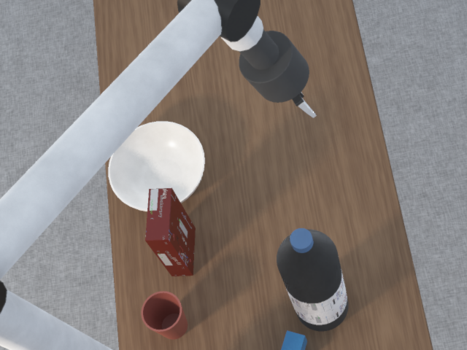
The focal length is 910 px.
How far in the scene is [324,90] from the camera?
167.0cm

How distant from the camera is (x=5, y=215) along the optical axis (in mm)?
814

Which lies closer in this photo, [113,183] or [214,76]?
[113,183]

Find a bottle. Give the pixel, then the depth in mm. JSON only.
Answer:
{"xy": [313, 278], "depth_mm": 1265}

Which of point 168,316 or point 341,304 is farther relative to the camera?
point 168,316

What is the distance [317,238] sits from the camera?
49.57 inches

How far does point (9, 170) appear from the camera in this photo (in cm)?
278.3

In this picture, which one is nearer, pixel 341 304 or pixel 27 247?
pixel 27 247

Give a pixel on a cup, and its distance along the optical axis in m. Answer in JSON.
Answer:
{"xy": [164, 315], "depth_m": 1.529}

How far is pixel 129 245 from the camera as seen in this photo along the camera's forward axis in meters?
1.608

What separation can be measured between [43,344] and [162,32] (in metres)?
0.350

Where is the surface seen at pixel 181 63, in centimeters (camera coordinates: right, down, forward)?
(-5.5, -11.7, 96.0)

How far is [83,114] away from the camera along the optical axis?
898mm

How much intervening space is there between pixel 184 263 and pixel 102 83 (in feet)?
1.472

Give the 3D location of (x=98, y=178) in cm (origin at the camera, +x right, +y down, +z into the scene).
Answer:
(-40.2, 1.0, 271.6)

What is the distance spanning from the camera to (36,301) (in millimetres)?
2584

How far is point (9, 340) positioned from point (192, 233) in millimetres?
714

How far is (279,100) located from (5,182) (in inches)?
69.27

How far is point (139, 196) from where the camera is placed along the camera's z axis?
5.353 ft
